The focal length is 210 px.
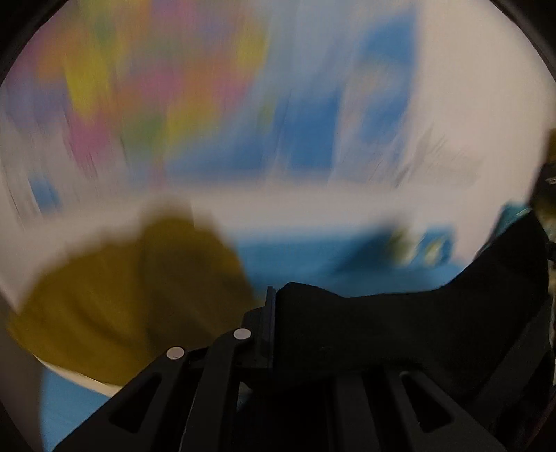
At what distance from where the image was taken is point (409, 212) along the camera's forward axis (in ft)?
1.308

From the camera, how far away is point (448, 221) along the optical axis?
427mm

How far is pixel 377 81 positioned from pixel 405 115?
0.077m

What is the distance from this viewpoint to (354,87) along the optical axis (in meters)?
0.237

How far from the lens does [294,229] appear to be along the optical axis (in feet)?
1.315

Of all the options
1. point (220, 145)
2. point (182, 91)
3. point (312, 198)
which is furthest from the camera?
point (312, 198)

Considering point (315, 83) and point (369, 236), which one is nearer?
point (315, 83)

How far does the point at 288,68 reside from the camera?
0.216m

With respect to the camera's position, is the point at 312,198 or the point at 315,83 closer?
the point at 315,83

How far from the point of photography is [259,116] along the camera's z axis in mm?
260

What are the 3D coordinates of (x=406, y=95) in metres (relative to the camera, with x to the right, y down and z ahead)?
(0.204, -0.225, 0.235)

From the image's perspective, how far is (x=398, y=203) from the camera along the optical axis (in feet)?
1.250

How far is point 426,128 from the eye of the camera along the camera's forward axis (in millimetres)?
271

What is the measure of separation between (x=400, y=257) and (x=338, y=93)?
39.0 cm

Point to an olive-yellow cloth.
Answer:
(139, 296)

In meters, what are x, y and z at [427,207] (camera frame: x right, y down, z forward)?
(0.340, -0.070, 0.393)

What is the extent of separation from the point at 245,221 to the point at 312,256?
16.3 centimetres

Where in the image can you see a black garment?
(400, 323)

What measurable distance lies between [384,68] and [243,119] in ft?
0.744
